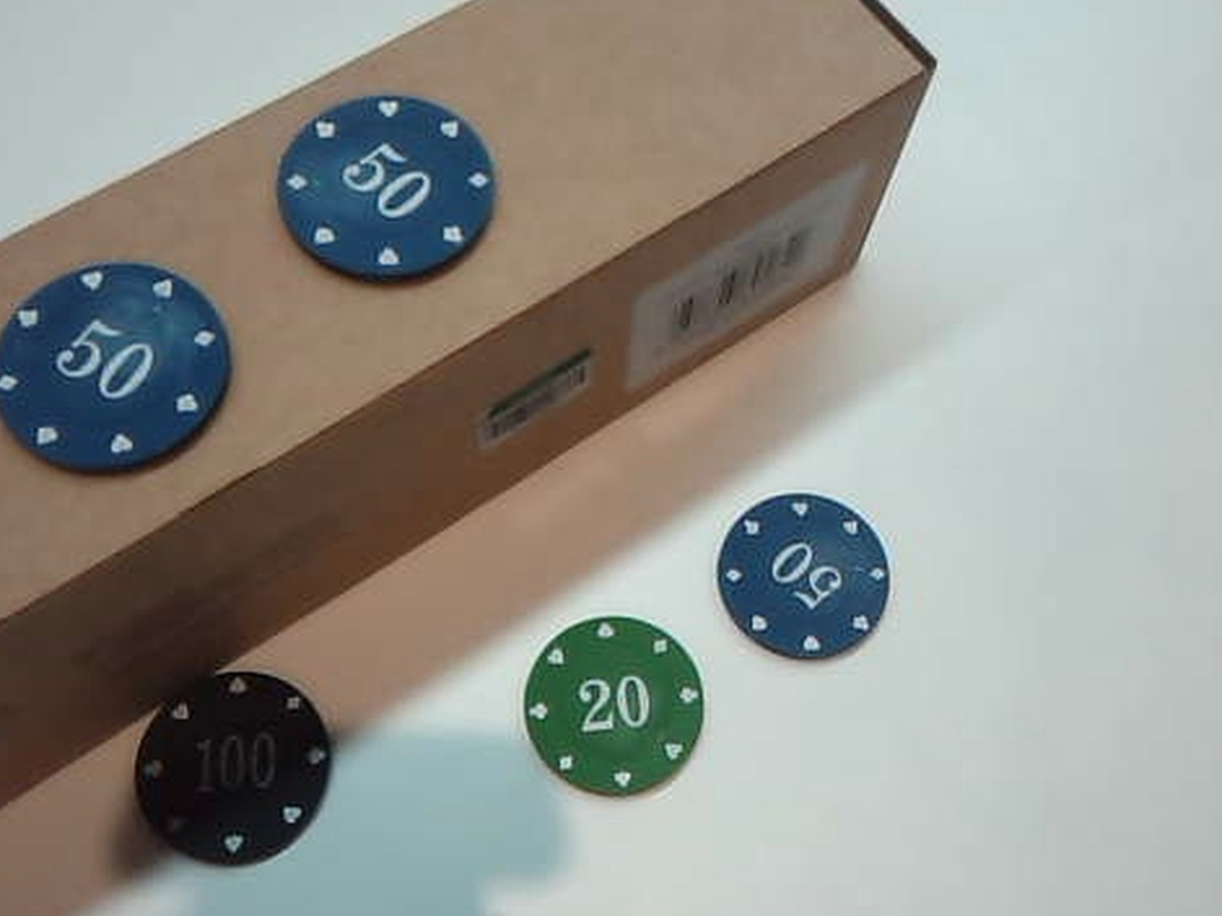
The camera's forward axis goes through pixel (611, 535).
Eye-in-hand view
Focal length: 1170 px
Estimate the offset from the camera to the black chip in centimetres, expressed along x forward, y right, z up.
(24.5, -7.8, -4.5)
